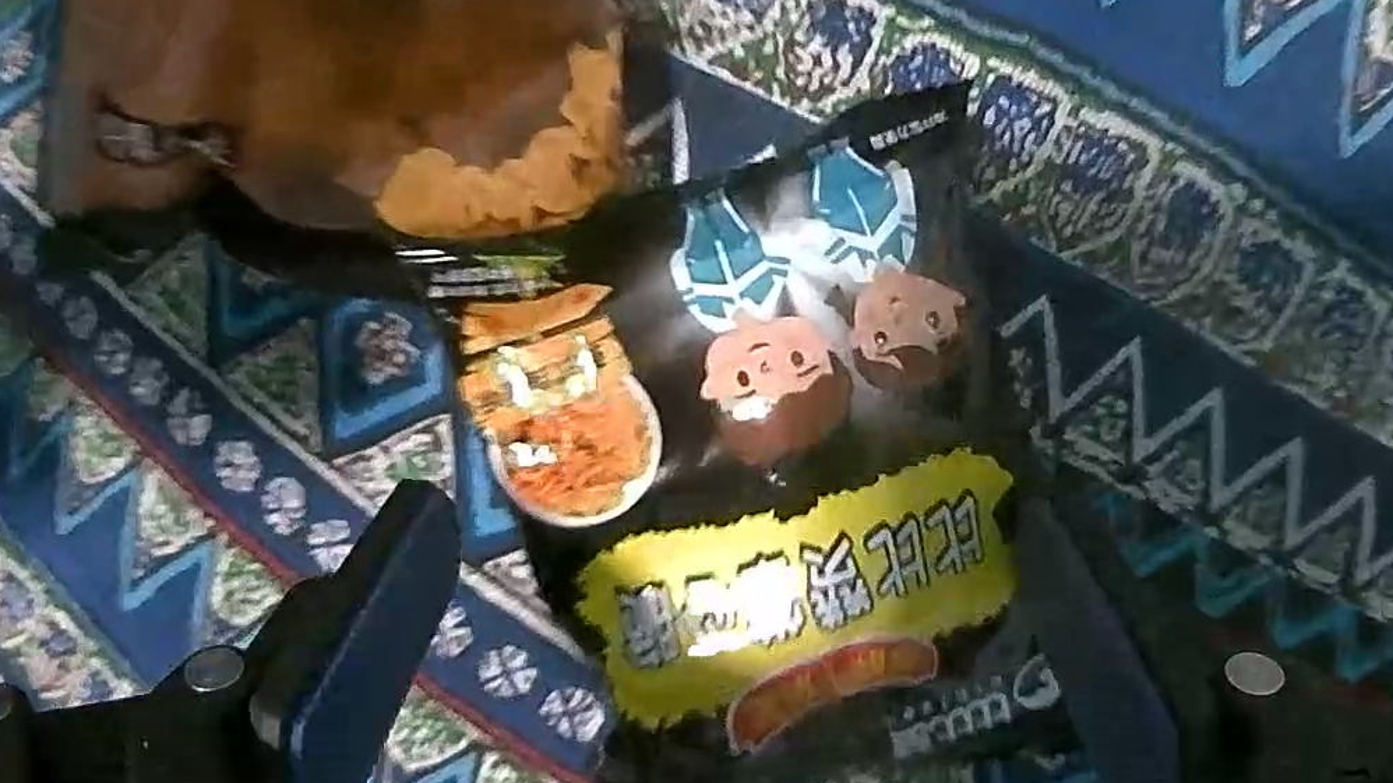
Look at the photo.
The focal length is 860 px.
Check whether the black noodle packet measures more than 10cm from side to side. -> no
